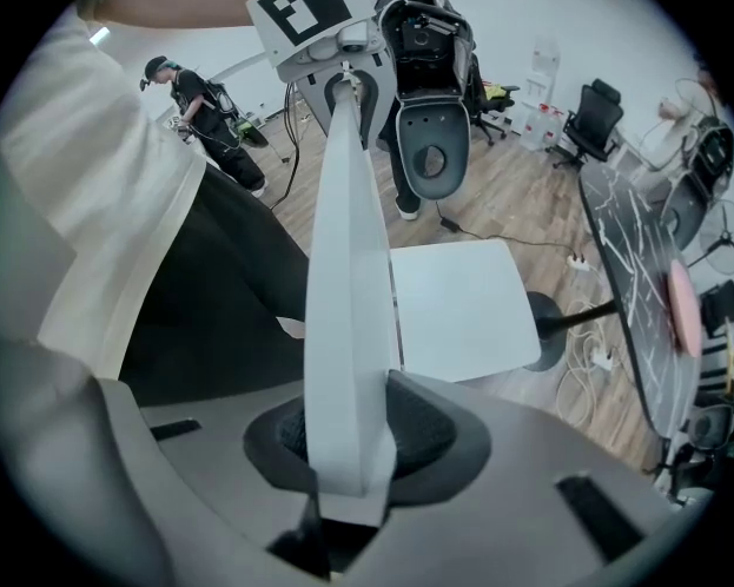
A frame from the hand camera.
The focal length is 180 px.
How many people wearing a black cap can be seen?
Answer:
One
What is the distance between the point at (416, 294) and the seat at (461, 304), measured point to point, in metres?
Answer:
0.12m.
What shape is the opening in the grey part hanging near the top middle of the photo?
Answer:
Roughly round
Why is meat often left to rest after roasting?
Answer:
Resting helps the meat hold on to its juices when it is cut.
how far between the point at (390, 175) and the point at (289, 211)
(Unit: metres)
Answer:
0.88m.
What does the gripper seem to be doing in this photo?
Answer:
Holding a flat white object
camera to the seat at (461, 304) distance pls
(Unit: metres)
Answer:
0.44m.
